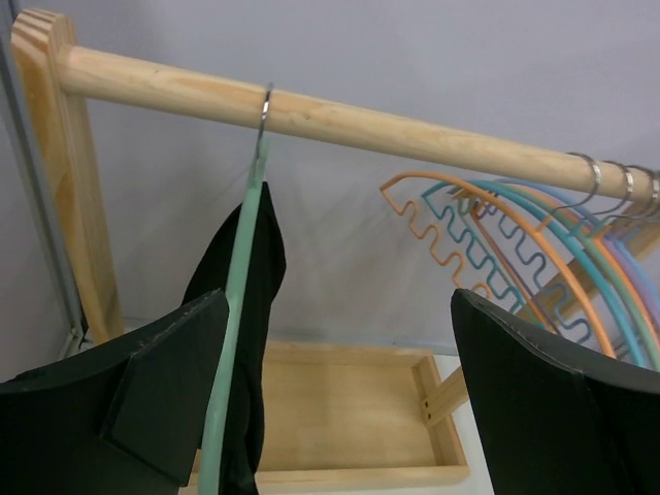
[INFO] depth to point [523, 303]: 469 millimeters
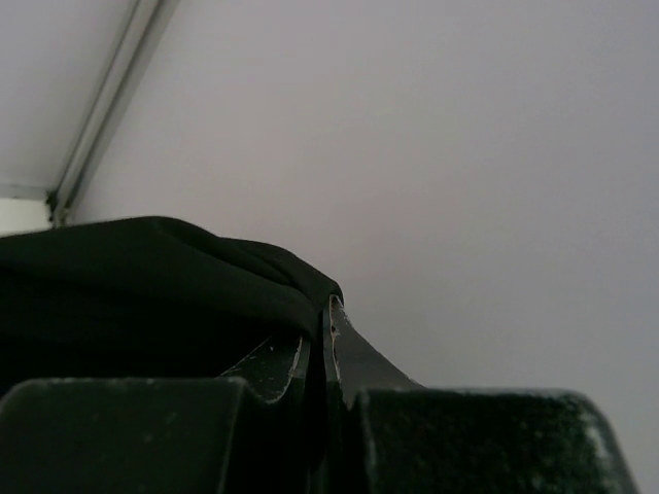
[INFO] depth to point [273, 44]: 330 millimeters
